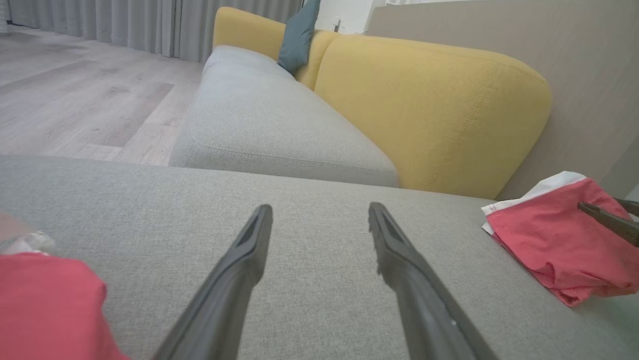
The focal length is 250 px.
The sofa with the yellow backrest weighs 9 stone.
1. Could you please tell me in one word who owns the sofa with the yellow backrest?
Unknown
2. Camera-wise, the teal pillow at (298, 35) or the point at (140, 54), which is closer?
The teal pillow at (298, 35)
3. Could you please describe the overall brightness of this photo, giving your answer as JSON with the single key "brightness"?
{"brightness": "bright"}
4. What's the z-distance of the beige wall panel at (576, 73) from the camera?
Approx. 62.6cm
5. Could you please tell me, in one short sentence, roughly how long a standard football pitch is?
A standard football pitch is roughly 105 metres long.
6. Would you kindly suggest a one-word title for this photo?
Lounge
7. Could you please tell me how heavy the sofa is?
9 stone
